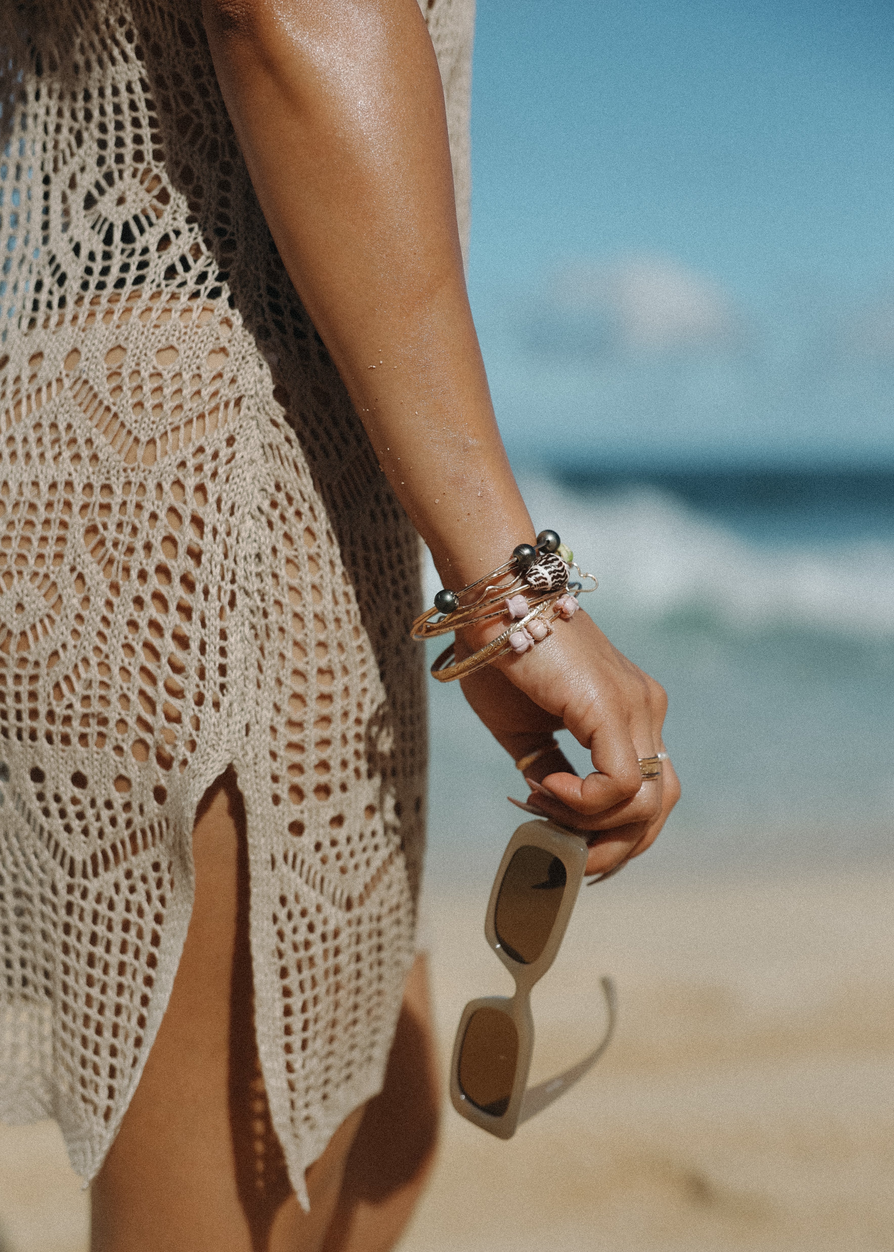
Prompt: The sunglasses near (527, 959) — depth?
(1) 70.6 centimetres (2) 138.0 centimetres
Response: 1

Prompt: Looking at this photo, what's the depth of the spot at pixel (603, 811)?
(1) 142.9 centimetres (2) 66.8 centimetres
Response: 2

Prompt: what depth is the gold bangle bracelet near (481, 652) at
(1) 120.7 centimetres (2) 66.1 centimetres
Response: 2

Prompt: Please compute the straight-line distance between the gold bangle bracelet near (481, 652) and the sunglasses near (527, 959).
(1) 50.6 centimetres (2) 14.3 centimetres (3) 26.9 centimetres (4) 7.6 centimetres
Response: 2

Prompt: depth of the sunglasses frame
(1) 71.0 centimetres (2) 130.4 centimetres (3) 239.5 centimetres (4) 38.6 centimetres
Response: 1

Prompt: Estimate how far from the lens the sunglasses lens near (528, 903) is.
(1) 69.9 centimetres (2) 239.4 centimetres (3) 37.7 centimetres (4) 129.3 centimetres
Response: 1

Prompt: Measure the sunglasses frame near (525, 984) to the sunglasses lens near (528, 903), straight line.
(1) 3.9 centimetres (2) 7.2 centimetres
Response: 1

